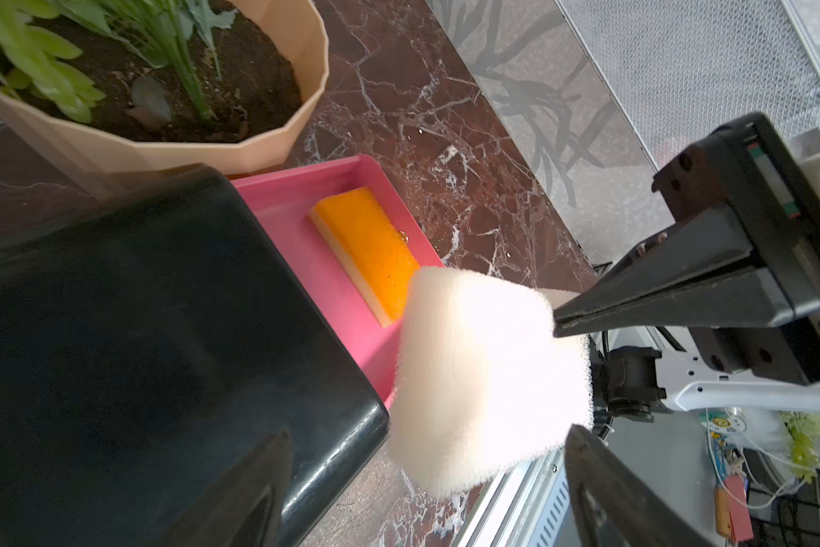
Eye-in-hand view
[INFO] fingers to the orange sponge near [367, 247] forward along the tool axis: 0.196m.
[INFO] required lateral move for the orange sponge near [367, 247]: Left.
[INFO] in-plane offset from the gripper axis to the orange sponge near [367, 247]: Left by 0.052m and down by 0.028m.
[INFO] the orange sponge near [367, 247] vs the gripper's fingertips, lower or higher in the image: Higher.
